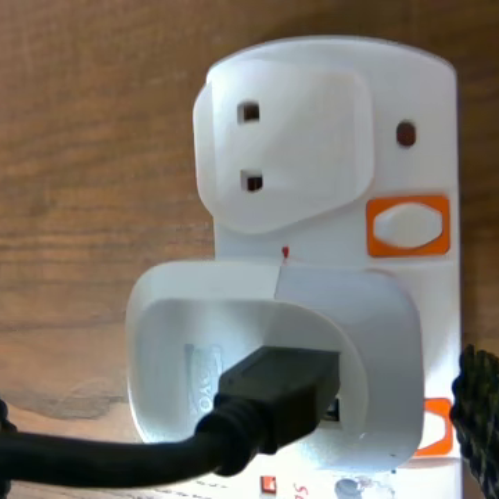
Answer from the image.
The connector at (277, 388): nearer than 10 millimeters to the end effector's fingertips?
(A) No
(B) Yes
(A)
